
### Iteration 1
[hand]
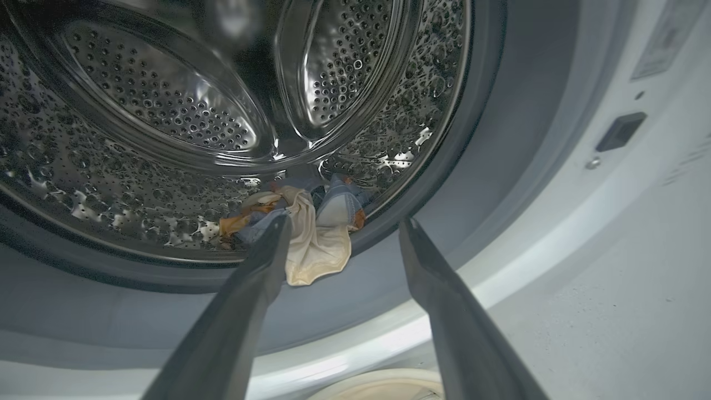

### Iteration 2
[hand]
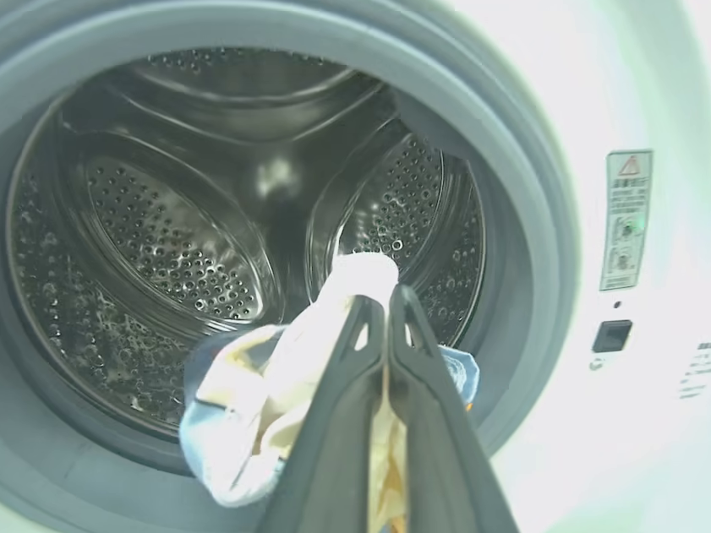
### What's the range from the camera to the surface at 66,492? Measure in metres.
0.257

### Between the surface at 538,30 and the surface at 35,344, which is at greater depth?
surface at 35,344

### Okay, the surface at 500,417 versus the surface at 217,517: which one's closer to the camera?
surface at 500,417

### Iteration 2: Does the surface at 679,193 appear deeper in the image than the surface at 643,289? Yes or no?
no

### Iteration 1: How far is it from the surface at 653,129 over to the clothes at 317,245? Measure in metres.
0.261

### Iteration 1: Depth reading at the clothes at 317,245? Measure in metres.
0.279

